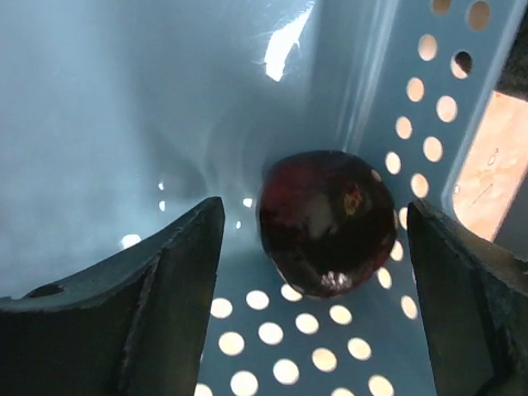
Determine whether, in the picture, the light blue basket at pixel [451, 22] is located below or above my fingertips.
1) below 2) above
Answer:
2
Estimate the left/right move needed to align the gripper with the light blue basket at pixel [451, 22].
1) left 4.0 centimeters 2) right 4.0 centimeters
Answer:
2
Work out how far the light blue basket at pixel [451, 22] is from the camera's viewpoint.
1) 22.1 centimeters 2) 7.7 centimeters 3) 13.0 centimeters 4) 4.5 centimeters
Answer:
3
